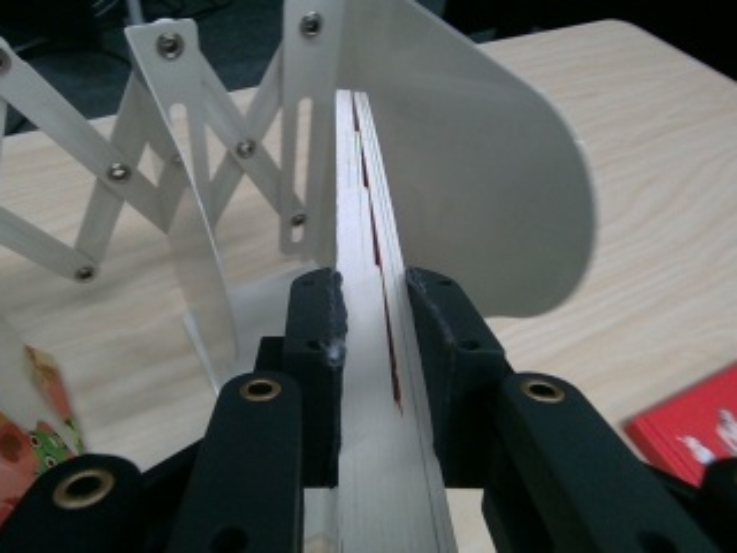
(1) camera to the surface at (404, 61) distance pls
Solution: 17.5 centimeters
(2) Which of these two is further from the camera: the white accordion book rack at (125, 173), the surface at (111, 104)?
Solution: the surface at (111, 104)
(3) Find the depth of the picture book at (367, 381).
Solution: 8.8 centimeters
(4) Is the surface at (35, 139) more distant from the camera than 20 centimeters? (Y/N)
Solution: Y
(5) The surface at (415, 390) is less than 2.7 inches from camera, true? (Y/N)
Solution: N
